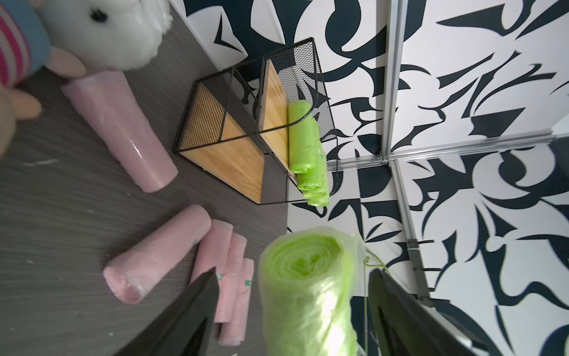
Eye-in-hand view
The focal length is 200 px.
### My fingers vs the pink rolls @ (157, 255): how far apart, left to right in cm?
16.5 to the left

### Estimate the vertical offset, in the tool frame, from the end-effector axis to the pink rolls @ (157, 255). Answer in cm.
11.2 down

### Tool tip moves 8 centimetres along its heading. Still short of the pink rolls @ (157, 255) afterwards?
Yes.

